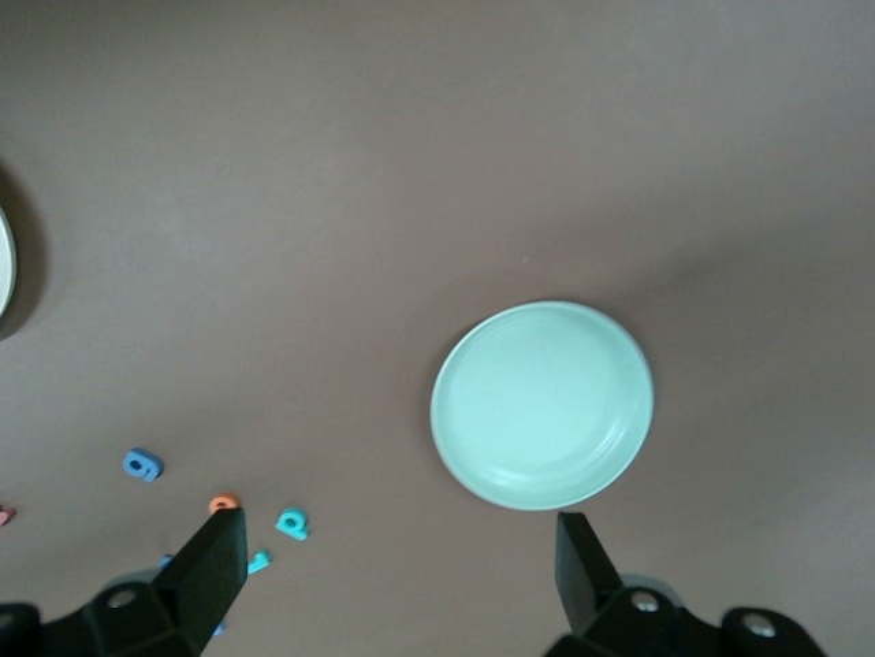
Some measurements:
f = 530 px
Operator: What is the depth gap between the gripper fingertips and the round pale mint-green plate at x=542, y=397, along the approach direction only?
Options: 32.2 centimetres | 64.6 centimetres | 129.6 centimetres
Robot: 32.2 centimetres
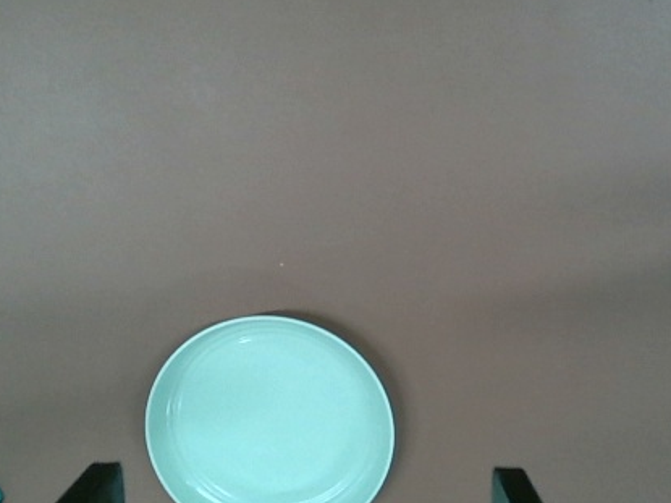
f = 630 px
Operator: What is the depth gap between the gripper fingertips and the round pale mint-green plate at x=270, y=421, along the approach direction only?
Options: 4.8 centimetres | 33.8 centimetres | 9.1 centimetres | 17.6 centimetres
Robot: 33.8 centimetres
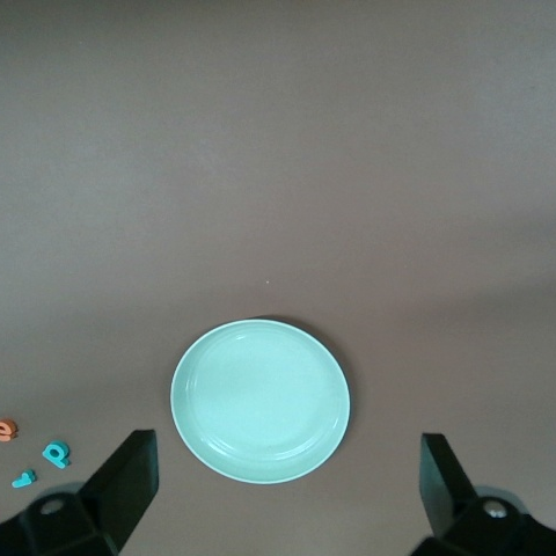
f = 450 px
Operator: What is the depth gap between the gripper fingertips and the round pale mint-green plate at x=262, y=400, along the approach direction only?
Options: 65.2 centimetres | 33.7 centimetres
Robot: 33.7 centimetres
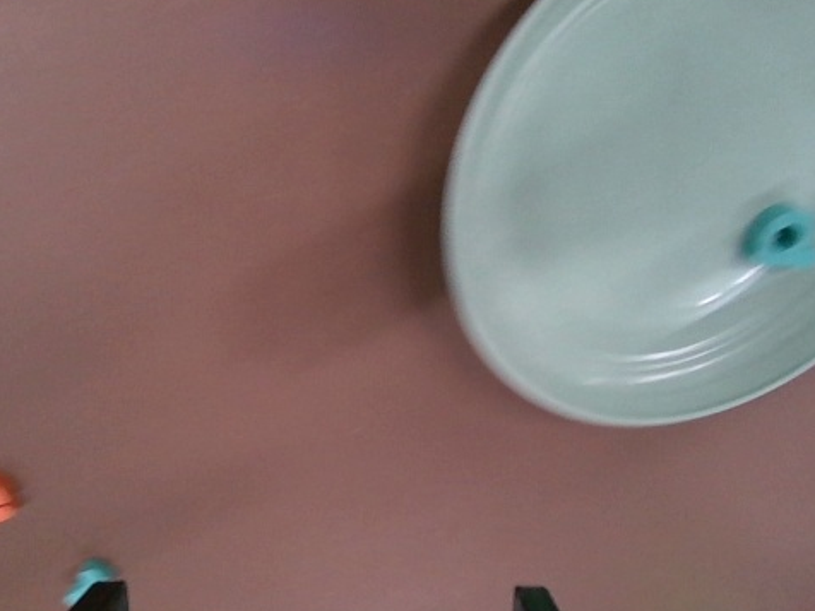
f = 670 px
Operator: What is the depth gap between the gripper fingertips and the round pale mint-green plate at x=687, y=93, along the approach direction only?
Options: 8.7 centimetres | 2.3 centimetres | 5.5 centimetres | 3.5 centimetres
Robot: 8.7 centimetres
